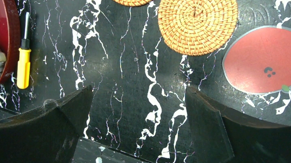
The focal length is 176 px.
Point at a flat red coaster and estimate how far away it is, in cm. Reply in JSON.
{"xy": [266, 59], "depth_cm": 20.5}
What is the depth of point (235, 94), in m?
0.224
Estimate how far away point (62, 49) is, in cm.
30.7
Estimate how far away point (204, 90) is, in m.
0.236
